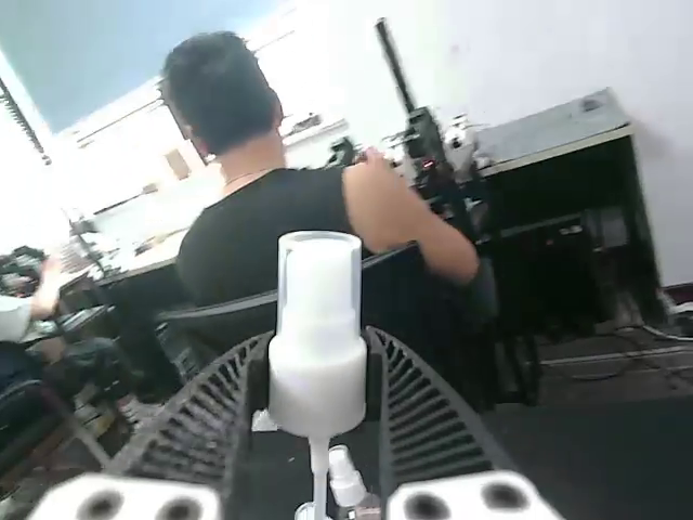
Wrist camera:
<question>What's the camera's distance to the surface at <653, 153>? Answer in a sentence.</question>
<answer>The camera sees the surface at <653, 153> at a depth of 1.63 metres.</answer>
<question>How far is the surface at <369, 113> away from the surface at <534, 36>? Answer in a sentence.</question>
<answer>The distance separating the surface at <369, 113> and the surface at <534, 36> is roughly 0.66 metres.</answer>
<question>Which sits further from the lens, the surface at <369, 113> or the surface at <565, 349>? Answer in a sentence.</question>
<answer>In terms of distance to the camera, between the surface at <565, 349> and the surface at <369, 113> the larger belongs to the surface at <369, 113>.</answer>
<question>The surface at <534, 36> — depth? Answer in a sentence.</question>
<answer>In camera coordinates, the surface at <534, 36> has a depth of 1.63 metres.</answer>
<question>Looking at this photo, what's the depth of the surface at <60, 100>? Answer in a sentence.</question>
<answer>In this image, the depth of the surface at <60, 100> is roughly 2.71 metres.</answer>
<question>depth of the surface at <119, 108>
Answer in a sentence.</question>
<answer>In camera coordinates, the surface at <119, 108> has a depth of 2.61 metres.</answer>
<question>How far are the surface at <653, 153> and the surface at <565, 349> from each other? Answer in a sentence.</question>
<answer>The surface at <565, 349> lies at a distance from the surface at <653, 153> of about 0.72 metres.</answer>
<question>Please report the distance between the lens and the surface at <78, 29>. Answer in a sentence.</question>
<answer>From the lens, the surface at <78, 29> is about 2.47 metres away.</answer>
